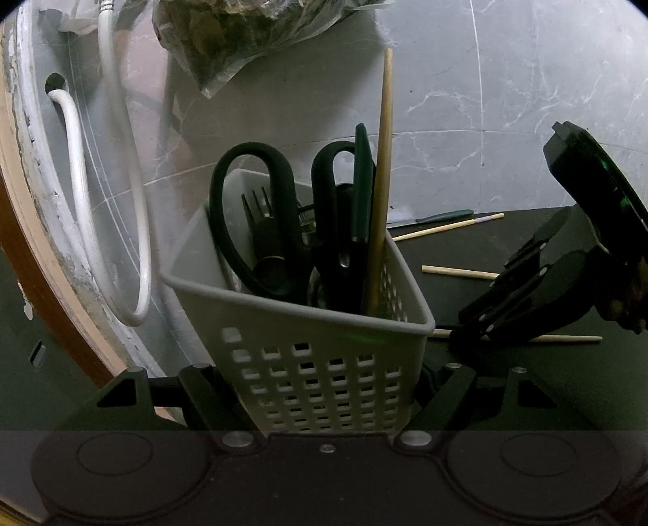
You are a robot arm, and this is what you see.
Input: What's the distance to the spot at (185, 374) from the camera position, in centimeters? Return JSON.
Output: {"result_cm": 9.2}
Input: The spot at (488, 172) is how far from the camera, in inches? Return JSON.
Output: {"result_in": 16.5}
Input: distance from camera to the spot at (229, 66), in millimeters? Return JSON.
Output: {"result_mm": 233}
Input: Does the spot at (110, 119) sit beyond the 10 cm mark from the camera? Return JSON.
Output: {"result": true}
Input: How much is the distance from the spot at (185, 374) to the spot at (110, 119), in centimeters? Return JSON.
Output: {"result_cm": 45.4}
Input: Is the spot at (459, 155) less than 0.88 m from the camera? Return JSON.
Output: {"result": true}
